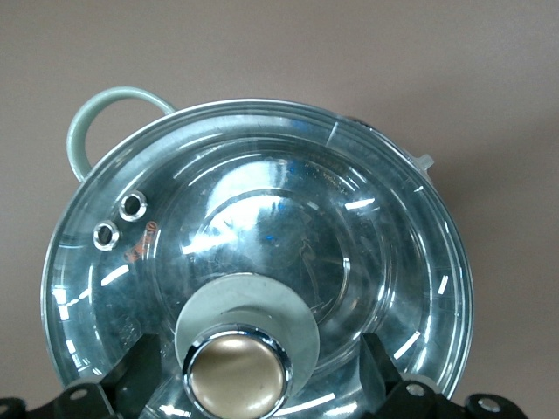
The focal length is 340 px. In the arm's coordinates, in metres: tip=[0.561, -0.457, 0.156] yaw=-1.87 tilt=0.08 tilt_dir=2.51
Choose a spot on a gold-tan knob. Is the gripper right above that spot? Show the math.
Gold-tan knob: at (237, 374)
Going straight down, the gripper lands at: (260, 341)
Gap right in the picture ≈ -0.007 m
Gap up in the picture ≈ 0.003 m
Picture right, in the arm's axes = (cos(yaw), sin(yaw)) = (cos(-1.87), sin(-1.87)) = (-0.295, -0.956)
Picture up, in the arm's axes = (-sin(yaw), cos(yaw)) = (0.956, -0.295)
Move = gap right × picture right + gap up × picture up = -0.007 × (-0.295, -0.956) + 0.003 × (0.956, -0.295) = (0.005, 0.006) m
Target = tip + move = (0.561, -0.457) + (0.005, 0.006) = (0.566, -0.451) m
Distance to move = √(0.005² + 0.006²) = 0.008 m
Lined up (within 0.02 m)? 0.008 < 0.02, so yes
